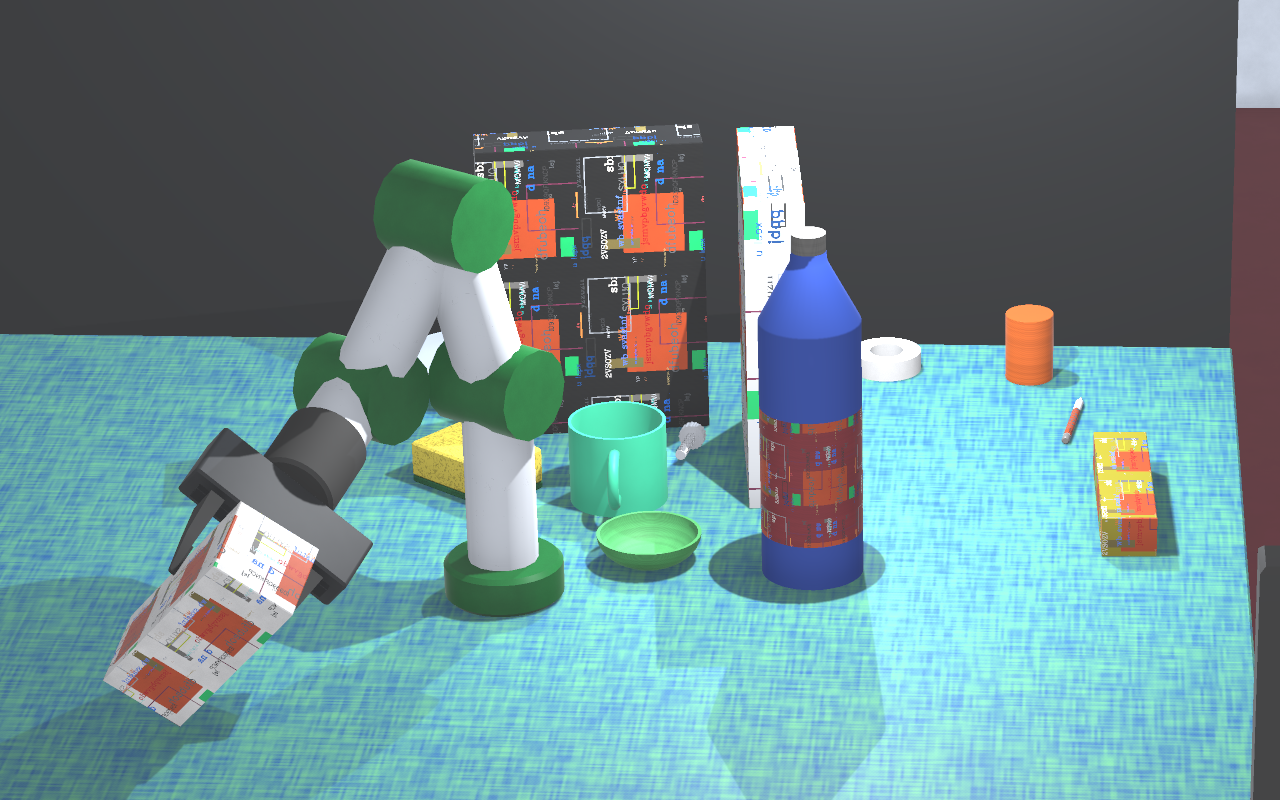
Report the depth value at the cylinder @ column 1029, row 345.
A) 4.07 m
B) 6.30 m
A
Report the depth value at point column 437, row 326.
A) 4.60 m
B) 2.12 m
A
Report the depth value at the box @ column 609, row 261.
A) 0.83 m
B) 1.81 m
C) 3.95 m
C
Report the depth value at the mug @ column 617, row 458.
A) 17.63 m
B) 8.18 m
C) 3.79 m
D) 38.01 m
C
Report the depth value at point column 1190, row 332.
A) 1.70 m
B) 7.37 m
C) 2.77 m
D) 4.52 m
D
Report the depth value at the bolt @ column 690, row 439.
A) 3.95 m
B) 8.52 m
A
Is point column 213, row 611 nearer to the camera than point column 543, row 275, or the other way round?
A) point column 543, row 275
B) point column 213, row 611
B
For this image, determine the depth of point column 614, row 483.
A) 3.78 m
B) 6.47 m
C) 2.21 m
A
